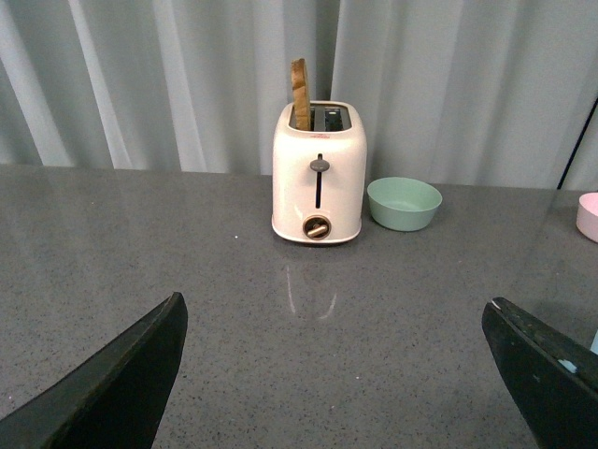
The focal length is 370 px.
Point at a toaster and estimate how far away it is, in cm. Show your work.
Location: (319, 164)
Endpoints: (272, 171), (364, 173)
Size in the image = sqrt((364 - 272)**2 + (173 - 171)**2) = 92 px
Actual size ~ 12.2 cm
Distance = focal length * actual size / size in the image = 370 * 12.2 / 92 = 49.1 cm
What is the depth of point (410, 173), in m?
0.75
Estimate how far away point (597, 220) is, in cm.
56.8
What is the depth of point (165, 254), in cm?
53.2
